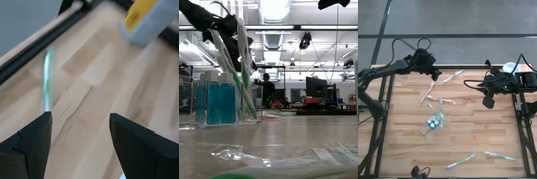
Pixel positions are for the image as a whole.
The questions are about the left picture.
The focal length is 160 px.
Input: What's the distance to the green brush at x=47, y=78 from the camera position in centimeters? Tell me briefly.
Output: About 29.9 centimeters from the camera.
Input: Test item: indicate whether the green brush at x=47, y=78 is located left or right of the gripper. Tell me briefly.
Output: left
